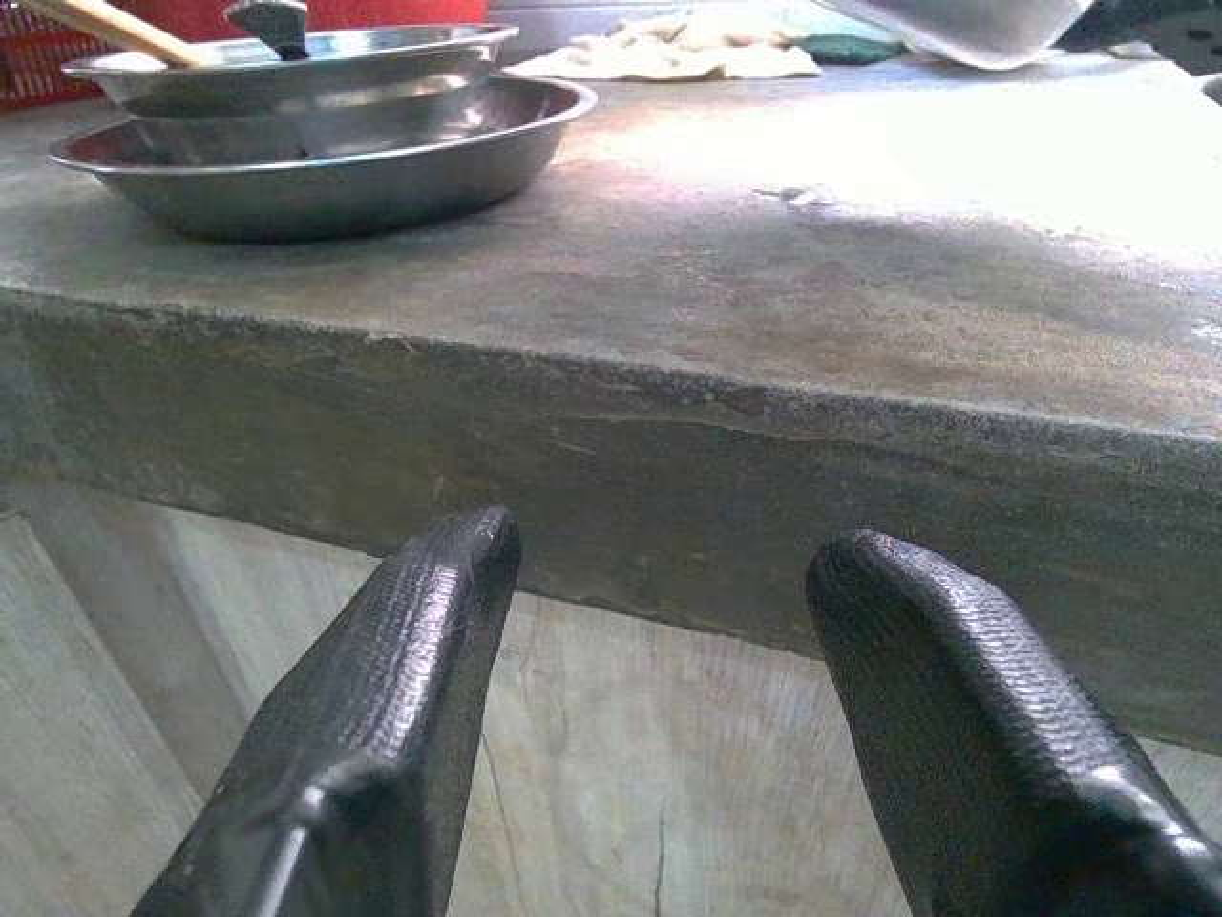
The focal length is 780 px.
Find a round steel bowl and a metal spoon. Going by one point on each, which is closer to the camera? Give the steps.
Round steel bowl: at (482, 157), depth ≈ 24.0 cm
Metal spoon: at (287, 29), depth ≈ 20.9 cm
Depths: 20.9 < 24.0
Closer to the camera: metal spoon
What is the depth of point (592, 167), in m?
0.31
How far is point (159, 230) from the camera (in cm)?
26.7
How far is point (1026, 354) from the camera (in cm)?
15.8
